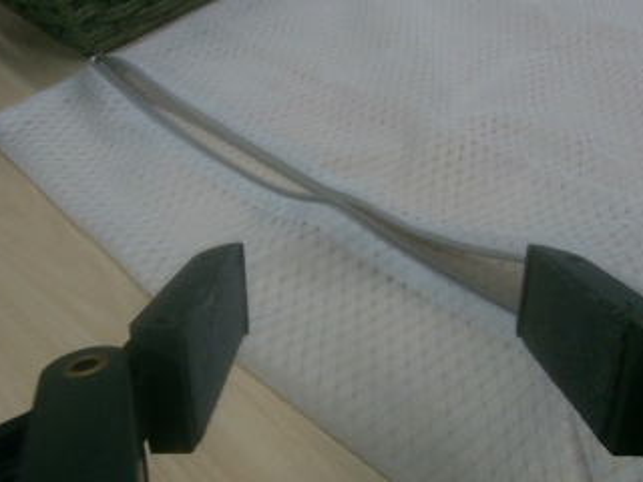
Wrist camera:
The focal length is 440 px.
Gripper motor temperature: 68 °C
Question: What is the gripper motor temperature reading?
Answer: 68 °C

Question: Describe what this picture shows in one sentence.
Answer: A robot's dark gripper is over a white mesh fabric item with a partly open grey zipper, with something dark green and textured in the top left corner.

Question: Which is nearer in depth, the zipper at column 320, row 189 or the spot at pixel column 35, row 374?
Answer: spot at pixel column 35, row 374

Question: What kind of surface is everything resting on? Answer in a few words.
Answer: A light wood-look surface

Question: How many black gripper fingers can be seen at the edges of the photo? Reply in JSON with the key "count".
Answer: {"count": 2}

